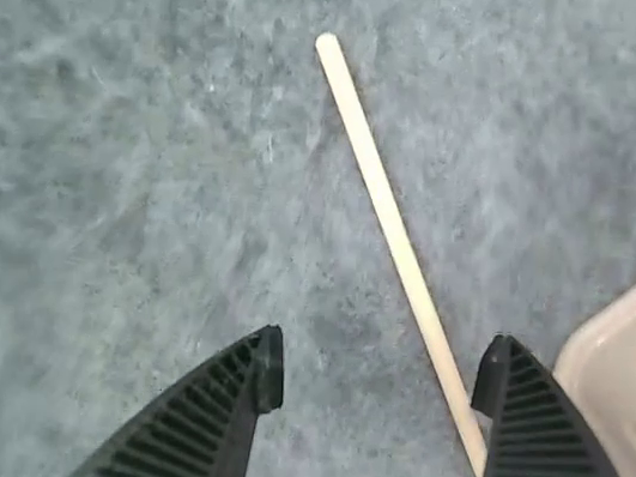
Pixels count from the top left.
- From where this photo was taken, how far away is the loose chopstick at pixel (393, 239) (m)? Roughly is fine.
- Looks like 0.15 m.
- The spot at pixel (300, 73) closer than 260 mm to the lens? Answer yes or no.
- yes
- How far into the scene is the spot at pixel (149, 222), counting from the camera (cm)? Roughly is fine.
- Roughly 14 cm.
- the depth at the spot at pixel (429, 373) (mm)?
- I'd say 152 mm.
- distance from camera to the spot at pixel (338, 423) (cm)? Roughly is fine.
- About 15 cm from the camera.
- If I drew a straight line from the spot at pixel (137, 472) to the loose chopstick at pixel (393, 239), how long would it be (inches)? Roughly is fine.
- I'd say 3 in.
